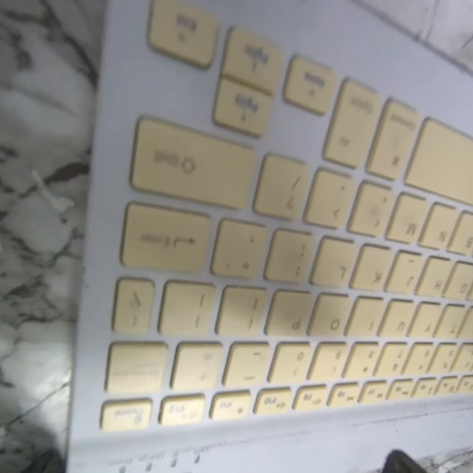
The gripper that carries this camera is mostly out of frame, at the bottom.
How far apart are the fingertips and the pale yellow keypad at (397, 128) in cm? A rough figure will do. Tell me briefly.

Close to 11 cm.

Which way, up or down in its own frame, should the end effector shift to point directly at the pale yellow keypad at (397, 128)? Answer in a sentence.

Shift up.

